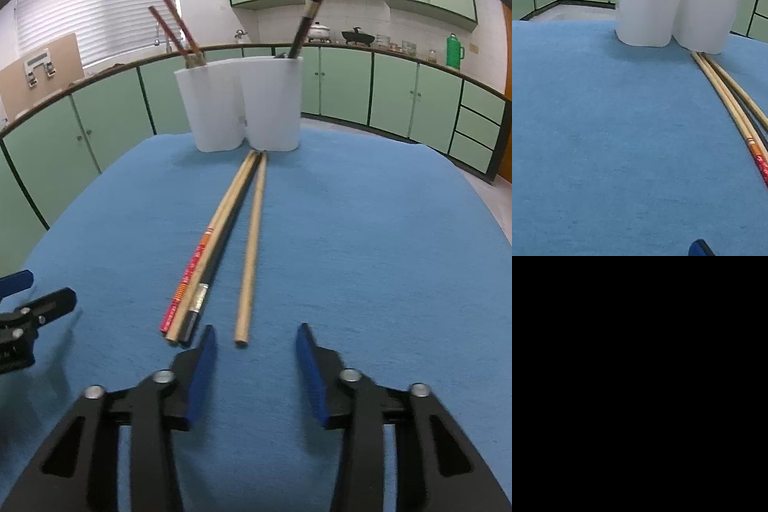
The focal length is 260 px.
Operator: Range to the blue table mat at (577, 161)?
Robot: 15.8 cm.
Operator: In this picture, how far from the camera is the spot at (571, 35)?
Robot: 30.7 cm.
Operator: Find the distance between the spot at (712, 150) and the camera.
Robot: 18.5 cm.
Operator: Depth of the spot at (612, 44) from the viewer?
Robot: 29.3 cm.
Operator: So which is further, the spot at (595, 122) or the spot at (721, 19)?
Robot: The spot at (721, 19).
